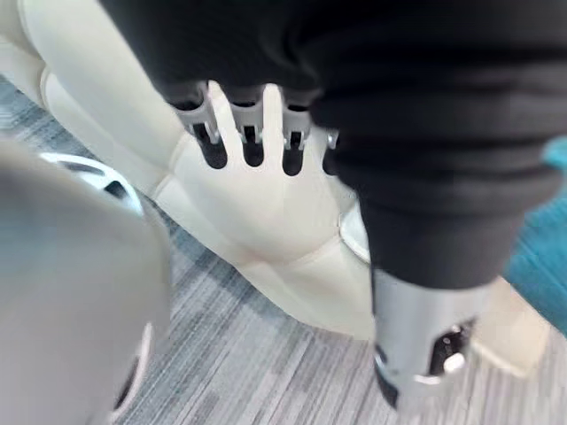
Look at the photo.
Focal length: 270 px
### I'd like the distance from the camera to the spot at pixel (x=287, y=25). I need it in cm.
5.4

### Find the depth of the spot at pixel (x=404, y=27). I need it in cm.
4.3

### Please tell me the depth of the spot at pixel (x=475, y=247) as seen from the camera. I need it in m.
0.061

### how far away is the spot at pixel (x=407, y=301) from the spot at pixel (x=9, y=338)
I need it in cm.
13.9

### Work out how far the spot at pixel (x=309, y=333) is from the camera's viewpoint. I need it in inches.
27.3

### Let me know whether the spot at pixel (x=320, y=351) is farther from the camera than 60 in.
No

